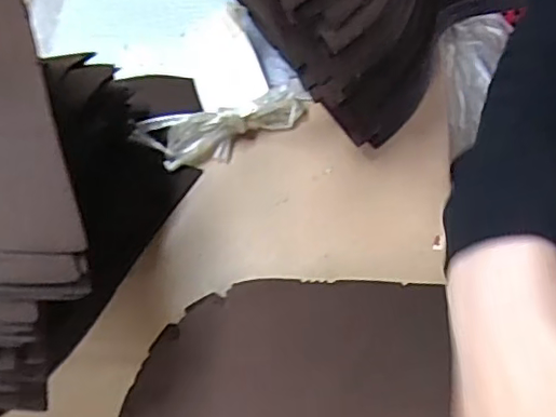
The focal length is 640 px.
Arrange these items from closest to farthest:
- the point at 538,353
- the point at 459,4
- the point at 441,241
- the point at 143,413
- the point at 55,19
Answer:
the point at 538,353, the point at 143,413, the point at 441,241, the point at 459,4, the point at 55,19

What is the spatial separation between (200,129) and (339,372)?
220 mm

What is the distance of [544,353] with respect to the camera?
0.230 meters

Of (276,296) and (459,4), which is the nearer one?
(276,296)

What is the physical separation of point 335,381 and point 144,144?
0.242 m

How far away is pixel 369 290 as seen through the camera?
0.367m

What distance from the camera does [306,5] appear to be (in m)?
0.392

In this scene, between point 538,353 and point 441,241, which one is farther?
point 441,241

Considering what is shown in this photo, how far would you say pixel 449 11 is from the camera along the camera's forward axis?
0.522 metres

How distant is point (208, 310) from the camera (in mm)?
359

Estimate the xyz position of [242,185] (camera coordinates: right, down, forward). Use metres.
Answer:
(-0.025, -0.017, 0.457)

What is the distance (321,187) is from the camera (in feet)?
1.479

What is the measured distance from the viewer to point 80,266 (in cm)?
27.8

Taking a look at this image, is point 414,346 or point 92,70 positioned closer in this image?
point 414,346

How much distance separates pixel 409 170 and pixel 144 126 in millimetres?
199

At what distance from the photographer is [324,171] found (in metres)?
0.459

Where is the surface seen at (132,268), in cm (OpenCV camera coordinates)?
(-9.6, 3.9, 42.6)

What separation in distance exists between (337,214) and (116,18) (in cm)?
30.1

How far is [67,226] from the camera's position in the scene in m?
0.281

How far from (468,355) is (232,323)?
138 millimetres

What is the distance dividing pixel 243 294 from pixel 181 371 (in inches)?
2.18

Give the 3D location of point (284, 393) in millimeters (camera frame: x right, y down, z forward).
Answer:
(3, 95, 329)

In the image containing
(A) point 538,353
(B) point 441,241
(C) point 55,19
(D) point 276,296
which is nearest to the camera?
(A) point 538,353
